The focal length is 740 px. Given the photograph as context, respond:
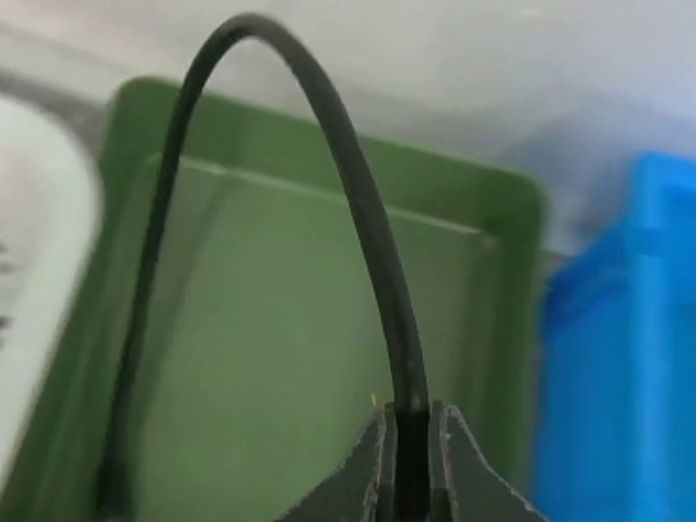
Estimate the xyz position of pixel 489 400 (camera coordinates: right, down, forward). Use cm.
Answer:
(6.4, 6.3, 32.7)

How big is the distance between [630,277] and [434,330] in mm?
114

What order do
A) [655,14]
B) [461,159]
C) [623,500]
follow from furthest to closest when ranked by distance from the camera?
[461,159], [655,14], [623,500]

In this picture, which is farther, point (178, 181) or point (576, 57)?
point (178, 181)

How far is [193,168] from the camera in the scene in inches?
13.95

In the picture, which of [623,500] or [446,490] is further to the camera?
[623,500]

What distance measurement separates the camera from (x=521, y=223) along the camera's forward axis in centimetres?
33.5

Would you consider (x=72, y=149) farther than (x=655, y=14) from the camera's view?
No

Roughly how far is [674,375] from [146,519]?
0.833 feet

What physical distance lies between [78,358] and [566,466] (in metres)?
0.207

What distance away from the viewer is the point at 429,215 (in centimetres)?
36.3

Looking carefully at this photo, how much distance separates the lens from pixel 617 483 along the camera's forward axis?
23.9cm

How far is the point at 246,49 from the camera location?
1.133 feet

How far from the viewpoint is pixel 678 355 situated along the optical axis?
35.4 cm

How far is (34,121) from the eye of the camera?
0.797ft

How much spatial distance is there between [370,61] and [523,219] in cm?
9.7

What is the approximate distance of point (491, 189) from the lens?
0.333 m

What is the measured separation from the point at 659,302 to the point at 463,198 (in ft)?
0.398

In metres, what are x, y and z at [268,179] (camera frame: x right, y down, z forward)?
(-0.036, -0.037, 0.358)

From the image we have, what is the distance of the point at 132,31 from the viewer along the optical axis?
360 millimetres

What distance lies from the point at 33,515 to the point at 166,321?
0.306ft

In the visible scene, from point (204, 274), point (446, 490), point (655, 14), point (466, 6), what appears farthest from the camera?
point (204, 274)

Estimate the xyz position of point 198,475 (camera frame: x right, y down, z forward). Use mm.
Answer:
(-62, 90, 308)
